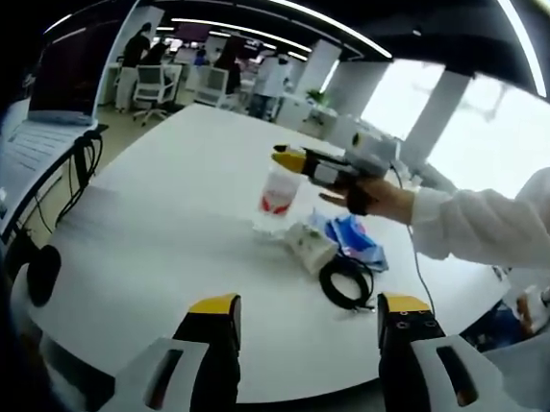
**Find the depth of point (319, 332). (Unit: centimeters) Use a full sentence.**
The camera's distance to point (319, 332) comes out to 26.1 centimeters.

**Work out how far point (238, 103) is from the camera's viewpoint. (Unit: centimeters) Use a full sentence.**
Along the camera's viewing axis, point (238, 103) is 275.6 centimeters out.

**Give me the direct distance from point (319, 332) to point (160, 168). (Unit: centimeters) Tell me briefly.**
Straight-line distance, point (319, 332) to point (160, 168): 48.8 centimeters.

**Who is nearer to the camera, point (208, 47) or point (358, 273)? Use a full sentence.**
Comparing point (208, 47) with point (358, 273), the nearer to the camera is point (358, 273).

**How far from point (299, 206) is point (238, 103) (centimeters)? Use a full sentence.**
From point (238, 103) to point (299, 206) it is 278.0 centimeters.

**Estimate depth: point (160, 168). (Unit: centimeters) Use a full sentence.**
From the lens, point (160, 168) is about 44.6 centimeters away.

